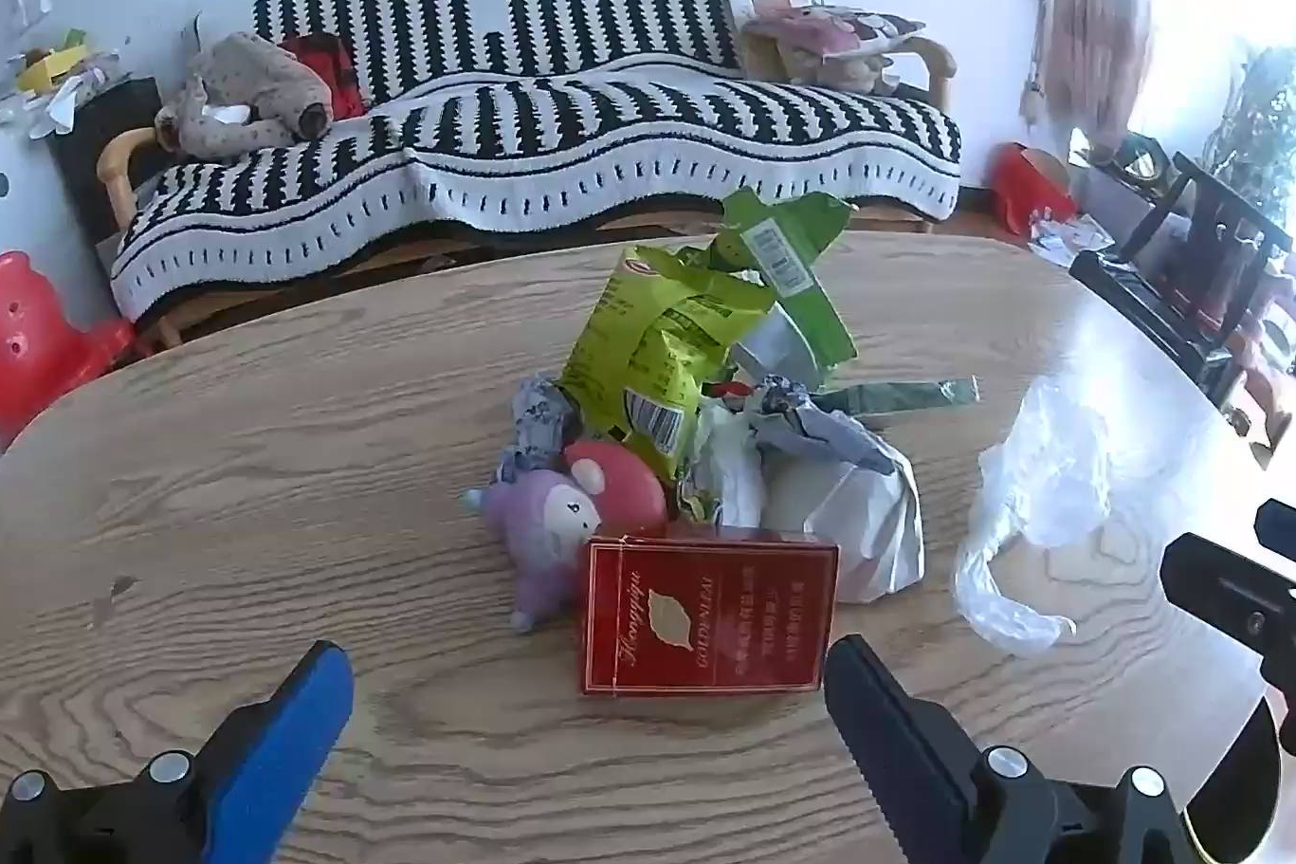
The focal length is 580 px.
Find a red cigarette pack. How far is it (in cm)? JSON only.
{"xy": [706, 615], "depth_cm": 19.1}
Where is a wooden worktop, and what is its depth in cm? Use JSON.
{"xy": [484, 858], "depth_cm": 16.7}
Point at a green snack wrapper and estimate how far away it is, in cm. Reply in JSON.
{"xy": [654, 340], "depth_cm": 21.1}
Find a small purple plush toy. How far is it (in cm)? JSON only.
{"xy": [547, 531], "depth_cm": 22.0}
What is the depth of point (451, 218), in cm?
81.7
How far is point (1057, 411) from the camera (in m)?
0.249
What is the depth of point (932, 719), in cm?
7.3
